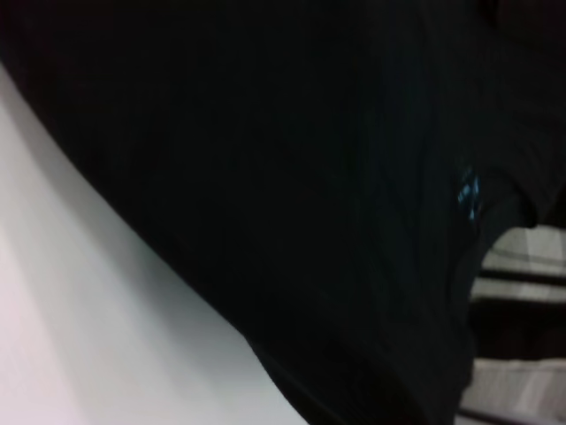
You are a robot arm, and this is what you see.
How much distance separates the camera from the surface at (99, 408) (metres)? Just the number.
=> 0.157
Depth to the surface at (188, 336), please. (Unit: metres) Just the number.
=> 0.180
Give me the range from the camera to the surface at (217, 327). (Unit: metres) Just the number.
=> 0.189
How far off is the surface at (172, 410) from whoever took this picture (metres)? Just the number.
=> 0.176
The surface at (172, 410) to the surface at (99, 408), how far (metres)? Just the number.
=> 0.026
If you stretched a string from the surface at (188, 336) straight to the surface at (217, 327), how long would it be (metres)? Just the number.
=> 0.012
